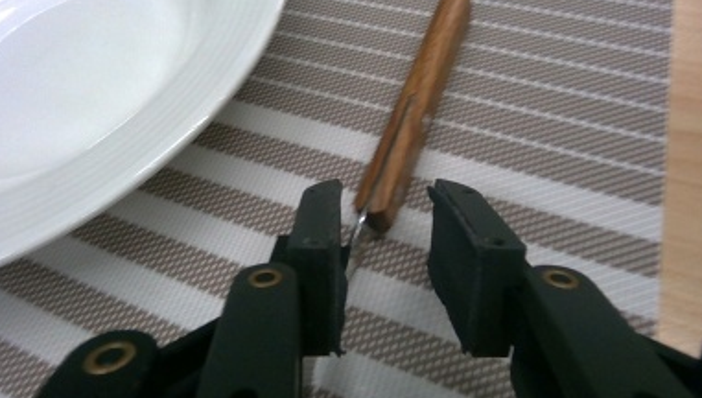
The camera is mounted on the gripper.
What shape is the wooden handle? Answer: It is long, narrow and fairly straight.
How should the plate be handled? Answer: Grip it gently by the rim and keep it level, since it may be breakable.
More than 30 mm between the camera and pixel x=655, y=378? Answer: Yes
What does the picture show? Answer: A black gripper's open jaws are around a wooden-handled utensil lying on a striped cloth mat beside a white plate.
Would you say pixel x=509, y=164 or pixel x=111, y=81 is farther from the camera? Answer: Pixel x=111, y=81 lies farther out.
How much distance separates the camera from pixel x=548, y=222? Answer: That's 119 mm.
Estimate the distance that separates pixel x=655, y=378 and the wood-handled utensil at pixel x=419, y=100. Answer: Looks like 91 mm.
